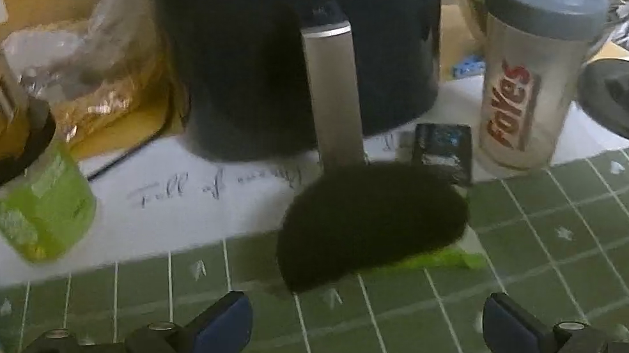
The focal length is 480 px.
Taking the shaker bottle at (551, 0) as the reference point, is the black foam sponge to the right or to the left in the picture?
left
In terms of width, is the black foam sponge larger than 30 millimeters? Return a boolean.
True
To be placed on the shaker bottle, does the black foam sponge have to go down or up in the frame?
up
